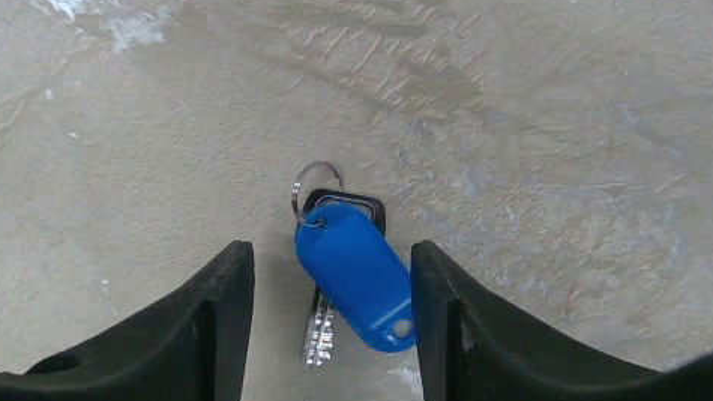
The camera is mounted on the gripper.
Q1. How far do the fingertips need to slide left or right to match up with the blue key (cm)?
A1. Right by 0.3 cm.

